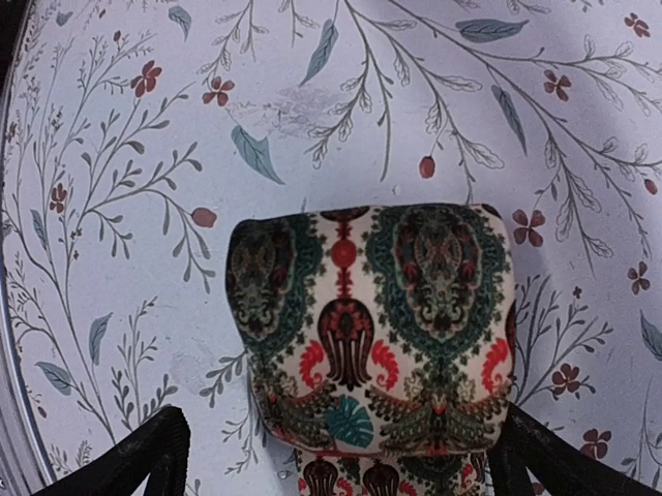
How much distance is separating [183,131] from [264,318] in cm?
10.4

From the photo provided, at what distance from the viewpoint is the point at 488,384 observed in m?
0.061

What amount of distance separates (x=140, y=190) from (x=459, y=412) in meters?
0.143

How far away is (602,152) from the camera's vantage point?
0.107m

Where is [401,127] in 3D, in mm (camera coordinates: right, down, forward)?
(25, -42, 121)

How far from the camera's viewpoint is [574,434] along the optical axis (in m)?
0.099

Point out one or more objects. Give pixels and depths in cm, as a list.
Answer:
- short roll (372, 311): 6.6 cm

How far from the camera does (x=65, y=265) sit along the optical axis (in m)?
0.140

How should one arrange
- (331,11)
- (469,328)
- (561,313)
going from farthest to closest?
1. (331,11)
2. (561,313)
3. (469,328)

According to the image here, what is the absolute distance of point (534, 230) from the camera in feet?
0.361

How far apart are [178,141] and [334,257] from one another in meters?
0.103

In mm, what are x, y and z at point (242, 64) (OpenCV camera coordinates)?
(-38, -77, 134)

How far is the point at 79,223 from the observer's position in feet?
0.462

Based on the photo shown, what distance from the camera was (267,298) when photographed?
2.73 inches

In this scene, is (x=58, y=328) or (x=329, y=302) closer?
(x=329, y=302)

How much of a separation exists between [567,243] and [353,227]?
8.7cm

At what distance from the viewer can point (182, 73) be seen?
13.9cm

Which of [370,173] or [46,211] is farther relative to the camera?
[46,211]
